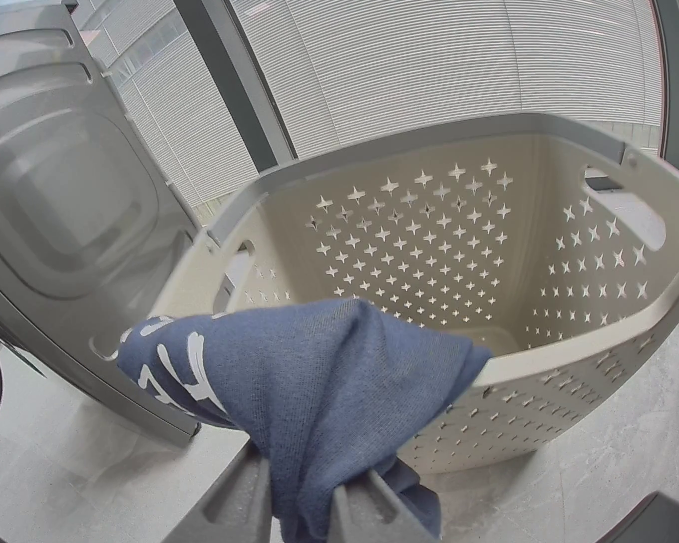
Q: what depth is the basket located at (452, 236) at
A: ~0.337 meters
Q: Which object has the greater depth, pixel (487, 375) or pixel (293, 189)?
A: pixel (293, 189)
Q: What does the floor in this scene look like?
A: The floor is light grey and appears smooth, with a faint marbled pattern.
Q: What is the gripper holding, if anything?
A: A blue cloth item with white markings
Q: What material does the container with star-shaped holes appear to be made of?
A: It appears to be made of moulded plastic.
